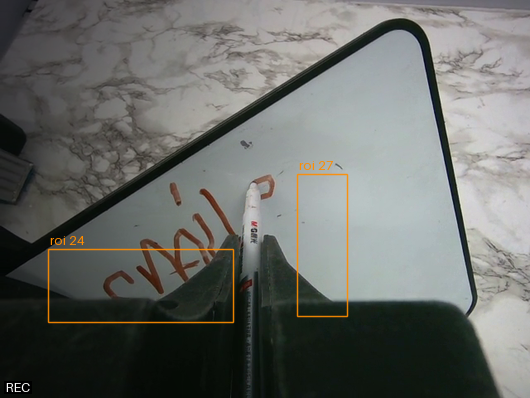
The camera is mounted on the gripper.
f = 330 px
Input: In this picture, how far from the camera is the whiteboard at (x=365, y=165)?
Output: 0.196 m
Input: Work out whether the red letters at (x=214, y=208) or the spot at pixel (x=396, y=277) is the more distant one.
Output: the spot at pixel (x=396, y=277)
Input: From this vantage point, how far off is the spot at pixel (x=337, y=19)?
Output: 0.503 m
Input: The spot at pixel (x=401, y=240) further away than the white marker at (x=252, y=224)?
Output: yes
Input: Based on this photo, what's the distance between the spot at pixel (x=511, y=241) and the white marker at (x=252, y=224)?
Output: 0.352 m
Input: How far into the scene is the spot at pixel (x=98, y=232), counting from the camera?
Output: 0.169 m
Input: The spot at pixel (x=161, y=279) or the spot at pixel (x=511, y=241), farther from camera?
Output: the spot at pixel (x=511, y=241)
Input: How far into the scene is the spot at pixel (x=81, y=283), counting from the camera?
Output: 0.177 m
